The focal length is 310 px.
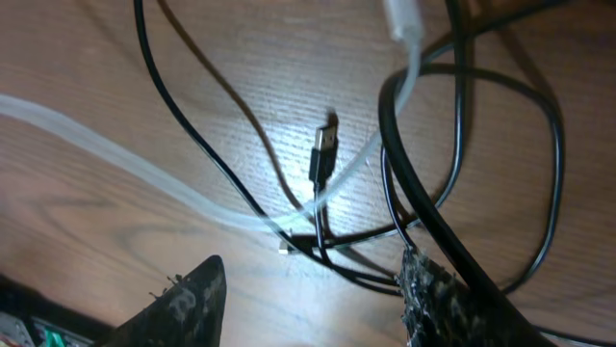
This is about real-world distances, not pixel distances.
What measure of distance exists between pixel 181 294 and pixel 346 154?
13.2 cm

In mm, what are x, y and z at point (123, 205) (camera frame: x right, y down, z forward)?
(-154, 29, 264)

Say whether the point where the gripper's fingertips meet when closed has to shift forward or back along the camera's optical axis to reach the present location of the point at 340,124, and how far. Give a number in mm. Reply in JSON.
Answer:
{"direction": "forward", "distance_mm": 83}

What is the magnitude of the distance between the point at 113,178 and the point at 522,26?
0.285 metres

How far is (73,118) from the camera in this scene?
234 millimetres

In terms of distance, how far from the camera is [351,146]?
182mm

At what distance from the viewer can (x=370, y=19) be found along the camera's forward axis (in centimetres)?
15.0

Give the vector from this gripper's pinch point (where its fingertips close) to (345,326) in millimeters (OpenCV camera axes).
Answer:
(33, 92, 162)

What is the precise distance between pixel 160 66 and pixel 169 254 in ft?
0.543

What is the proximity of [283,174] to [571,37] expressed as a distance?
0.519 feet

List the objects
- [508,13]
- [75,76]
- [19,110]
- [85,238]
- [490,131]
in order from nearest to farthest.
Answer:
1. [508,13]
2. [490,131]
3. [75,76]
4. [19,110]
5. [85,238]

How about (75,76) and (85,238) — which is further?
(85,238)

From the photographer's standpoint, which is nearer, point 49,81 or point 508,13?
point 508,13

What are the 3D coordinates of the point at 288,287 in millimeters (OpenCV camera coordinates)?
(-14, 94, 254)

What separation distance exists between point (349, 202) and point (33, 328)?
1.425 feet

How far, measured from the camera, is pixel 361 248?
0.214 metres

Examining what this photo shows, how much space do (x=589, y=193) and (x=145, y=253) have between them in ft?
1.069

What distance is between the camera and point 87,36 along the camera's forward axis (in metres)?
0.198

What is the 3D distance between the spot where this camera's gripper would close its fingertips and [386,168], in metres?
0.106

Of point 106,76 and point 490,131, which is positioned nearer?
point 490,131

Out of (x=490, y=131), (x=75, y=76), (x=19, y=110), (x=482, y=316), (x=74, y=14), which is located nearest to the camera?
(x=482, y=316)

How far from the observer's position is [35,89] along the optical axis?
0.231 meters

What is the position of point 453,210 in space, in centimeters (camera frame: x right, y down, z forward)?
(8.7, 2.3, 18.2)

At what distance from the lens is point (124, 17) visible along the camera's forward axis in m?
0.185

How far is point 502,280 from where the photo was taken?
195mm

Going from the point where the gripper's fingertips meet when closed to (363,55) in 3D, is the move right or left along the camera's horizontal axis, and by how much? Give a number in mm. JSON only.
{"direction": "right", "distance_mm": 30}

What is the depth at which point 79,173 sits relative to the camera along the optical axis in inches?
10.26
